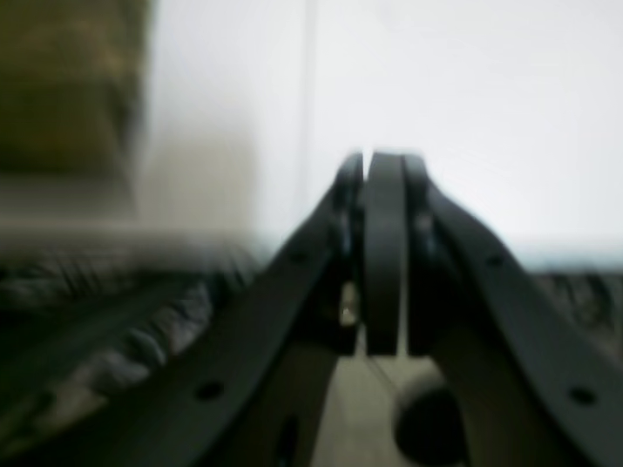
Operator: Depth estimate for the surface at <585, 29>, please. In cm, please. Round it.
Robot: Around 21 cm.
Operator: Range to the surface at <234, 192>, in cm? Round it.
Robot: The surface at <234, 192> sits about 22 cm away.
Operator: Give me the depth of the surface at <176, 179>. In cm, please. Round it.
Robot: About 22 cm from the camera.
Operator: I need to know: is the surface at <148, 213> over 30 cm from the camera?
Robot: no
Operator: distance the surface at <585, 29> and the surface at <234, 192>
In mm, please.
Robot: Best guess: 186 mm.
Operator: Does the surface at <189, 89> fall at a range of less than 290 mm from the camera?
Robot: yes
